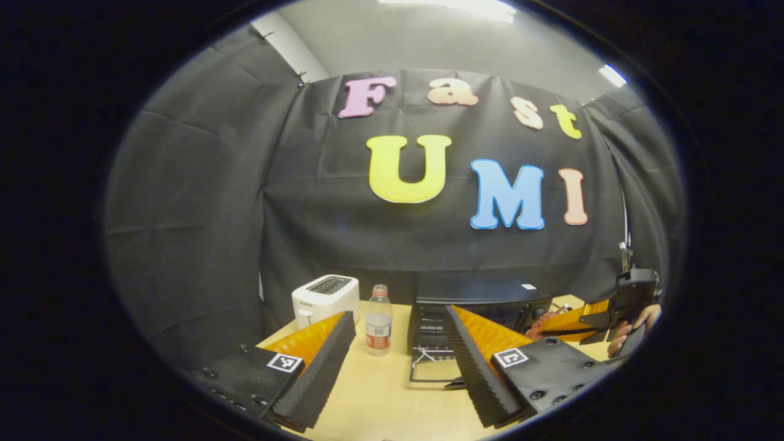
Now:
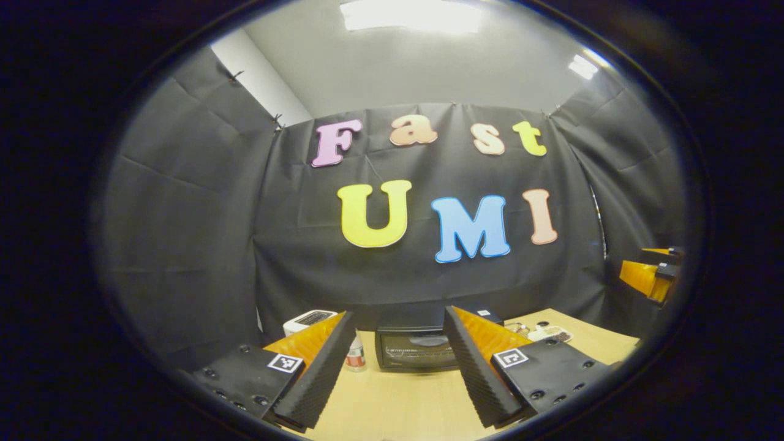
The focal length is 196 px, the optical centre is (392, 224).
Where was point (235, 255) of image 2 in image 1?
[240, 208]
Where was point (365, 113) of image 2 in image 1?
[399, 72]
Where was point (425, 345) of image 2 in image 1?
hidden
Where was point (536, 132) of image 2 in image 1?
[572, 117]
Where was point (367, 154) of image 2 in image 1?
[402, 108]
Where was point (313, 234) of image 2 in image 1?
[334, 186]
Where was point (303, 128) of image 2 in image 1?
[330, 83]
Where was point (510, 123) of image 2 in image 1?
[548, 103]
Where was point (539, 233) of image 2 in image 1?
[572, 213]
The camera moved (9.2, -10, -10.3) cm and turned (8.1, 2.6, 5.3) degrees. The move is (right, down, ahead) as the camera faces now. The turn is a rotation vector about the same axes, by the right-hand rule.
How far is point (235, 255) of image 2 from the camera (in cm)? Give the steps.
In image 1: (240, 208)
Lens distortion: too large to triangulate
Depth ~ 71.1 cm
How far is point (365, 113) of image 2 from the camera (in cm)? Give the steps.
In image 1: (399, 72)
Lens distortion: too large to triangulate
Depth ~ 108.6 cm
